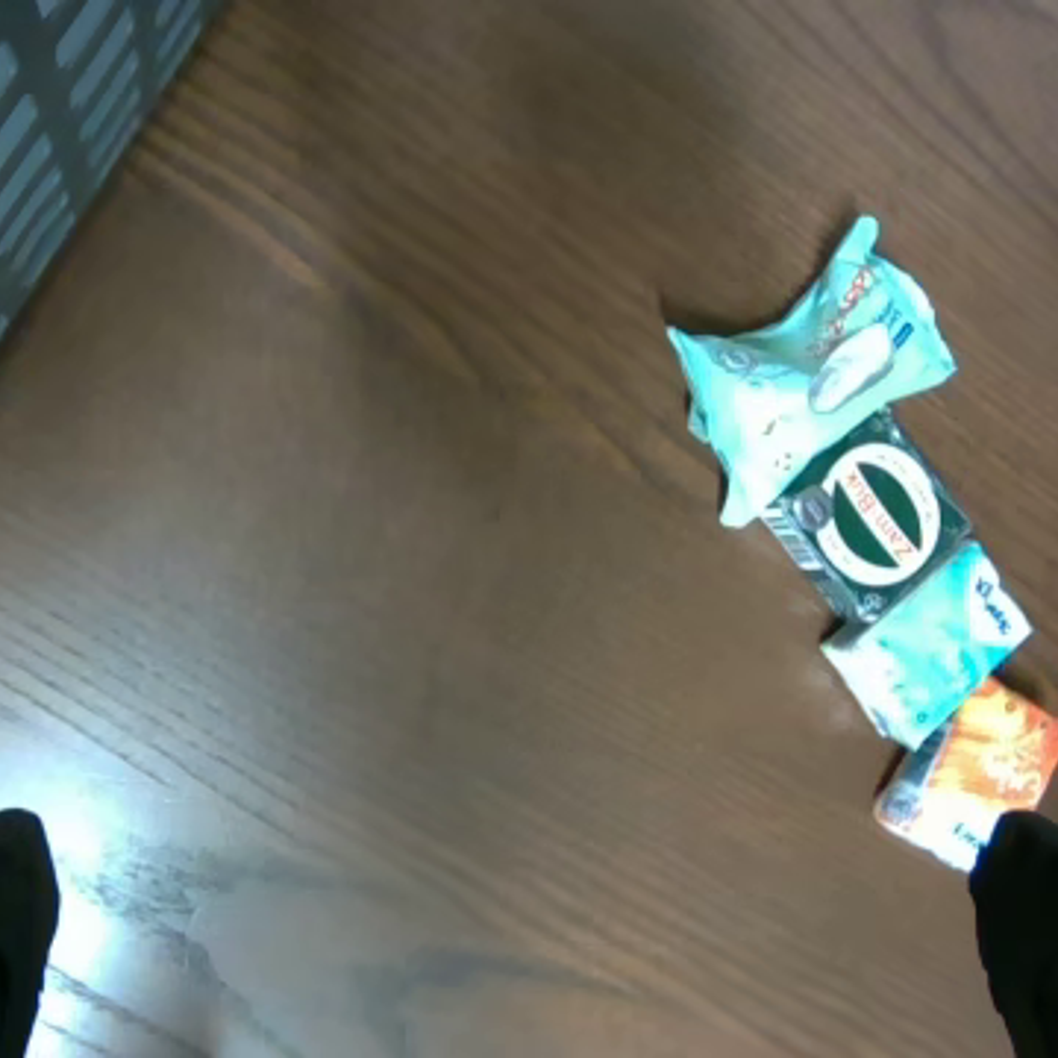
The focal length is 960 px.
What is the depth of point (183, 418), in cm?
33.7
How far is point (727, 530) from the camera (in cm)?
38.6
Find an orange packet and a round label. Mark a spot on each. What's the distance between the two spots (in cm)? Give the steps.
Orange packet: at (980, 774), depth ≈ 38.2 cm
Round label: at (889, 518), depth ≈ 37.6 cm
Offset in the image plane ≈ 11.0 cm
Depth offset = 38.2 - 37.6 = 0.6 cm
Total distance = √(offset in the image plane² + depth offset²) = √(11.0² + 0.6²) = 11.0 cm
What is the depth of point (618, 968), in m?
0.38
